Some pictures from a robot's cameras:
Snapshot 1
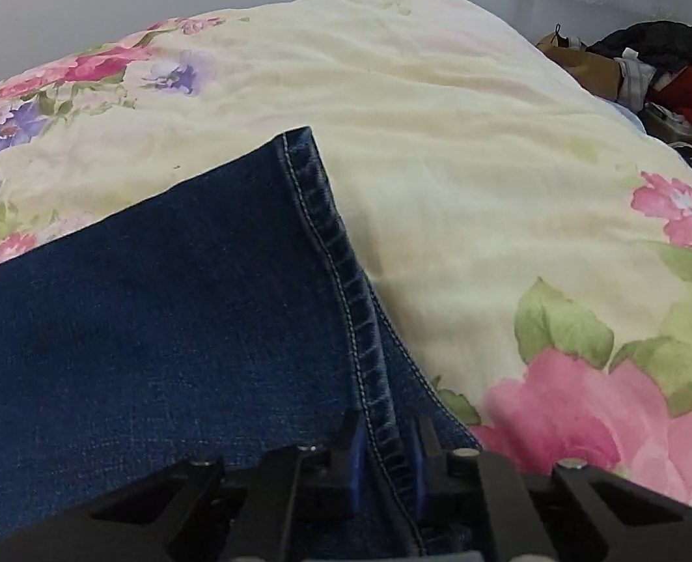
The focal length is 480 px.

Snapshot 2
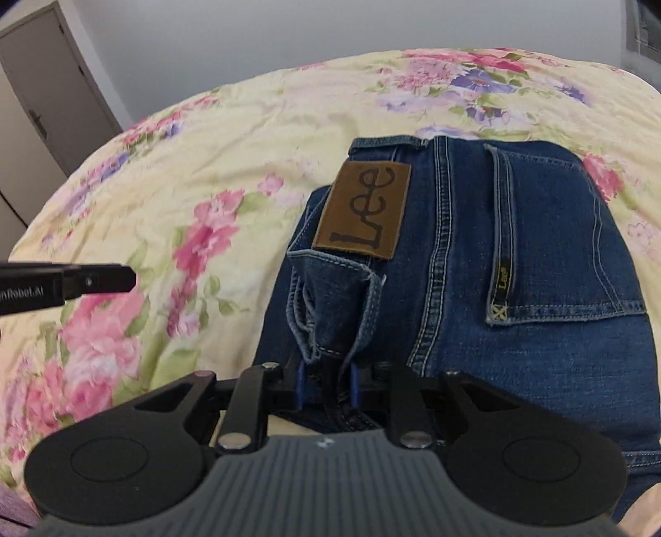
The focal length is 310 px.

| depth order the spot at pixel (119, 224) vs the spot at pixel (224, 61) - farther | The spot at pixel (224, 61). |
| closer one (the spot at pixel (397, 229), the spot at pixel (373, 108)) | The spot at pixel (397, 229). |
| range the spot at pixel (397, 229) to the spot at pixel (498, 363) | 4 inches. |
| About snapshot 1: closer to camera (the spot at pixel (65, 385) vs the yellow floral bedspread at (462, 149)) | The spot at pixel (65, 385). |
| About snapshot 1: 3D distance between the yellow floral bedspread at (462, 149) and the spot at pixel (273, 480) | 10 inches. |
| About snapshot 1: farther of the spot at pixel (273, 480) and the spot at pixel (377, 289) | The spot at pixel (377, 289). |
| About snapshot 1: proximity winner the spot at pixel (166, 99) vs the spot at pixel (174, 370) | The spot at pixel (174, 370). |
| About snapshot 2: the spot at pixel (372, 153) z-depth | 9 inches. |
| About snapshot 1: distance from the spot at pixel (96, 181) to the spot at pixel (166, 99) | 6 inches. |
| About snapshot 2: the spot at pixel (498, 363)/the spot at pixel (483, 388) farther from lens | The spot at pixel (498, 363). |
